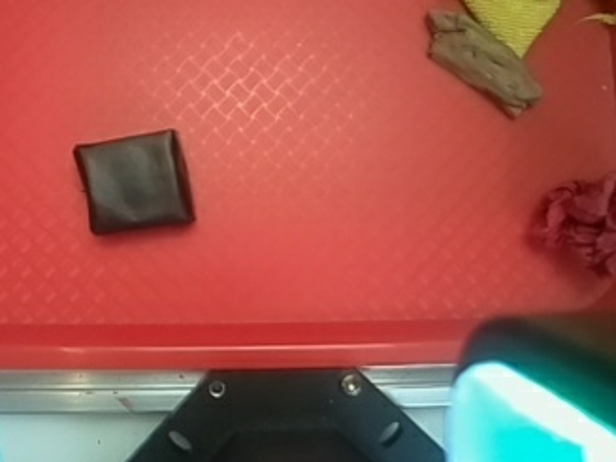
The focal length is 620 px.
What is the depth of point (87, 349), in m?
0.275
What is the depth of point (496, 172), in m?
0.299
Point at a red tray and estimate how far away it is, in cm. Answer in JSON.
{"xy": [0, 12], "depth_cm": 30.1}
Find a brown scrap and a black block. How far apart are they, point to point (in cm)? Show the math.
Brown scrap: pixel (483, 63), depth: about 29.0 cm
Black block: pixel (136, 183), depth: about 28.4 cm
Difference in the image plane: about 17.2 cm
Depth difference = 29.0 - 28.4 = 0.6 cm
Total distance = sqrt(difference in the image plane^2 + depth difference^2) = sqrt(17.2^2 + 0.6^2) = 17.2 cm
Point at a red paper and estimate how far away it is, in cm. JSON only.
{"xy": [592, 219], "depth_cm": 26.7}
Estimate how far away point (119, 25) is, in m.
0.301
